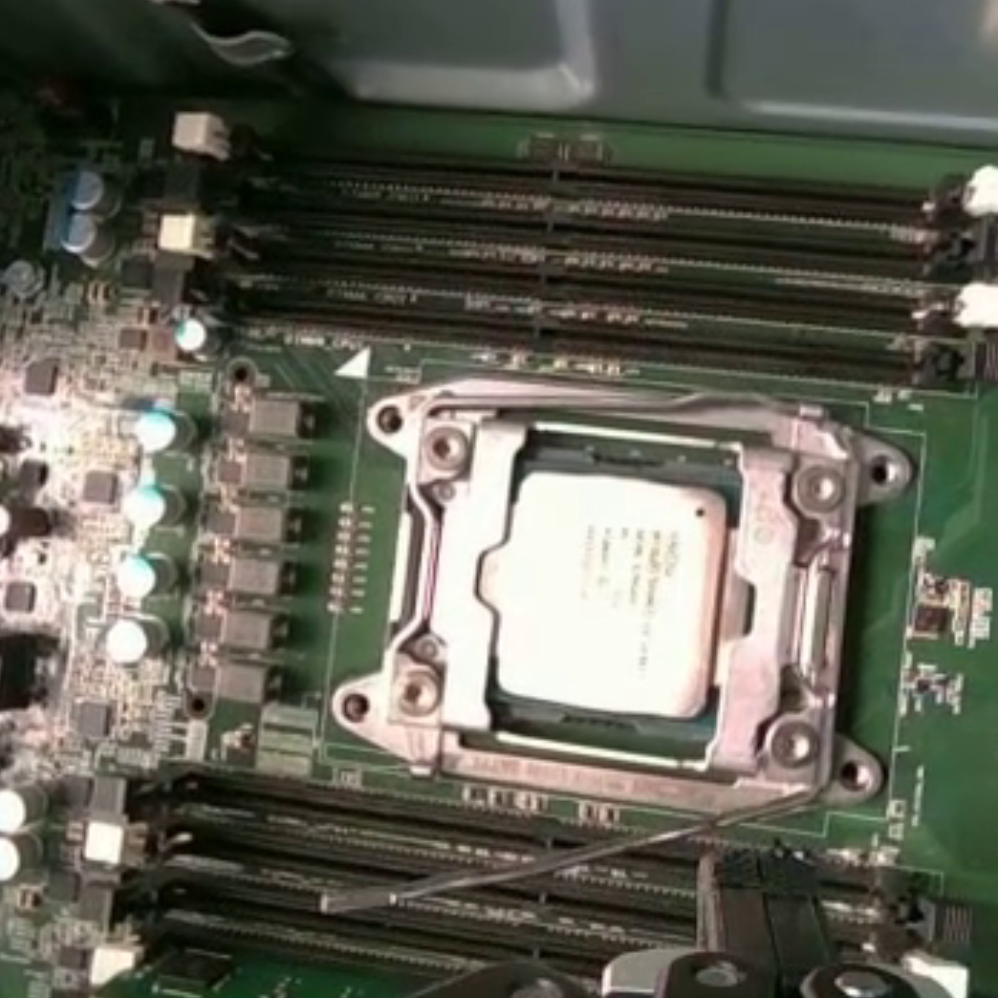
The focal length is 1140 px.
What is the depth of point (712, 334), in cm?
21.2
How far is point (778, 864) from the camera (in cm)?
15.3
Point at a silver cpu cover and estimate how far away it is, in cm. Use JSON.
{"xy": [600, 592], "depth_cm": 20.6}
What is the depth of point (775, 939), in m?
0.127
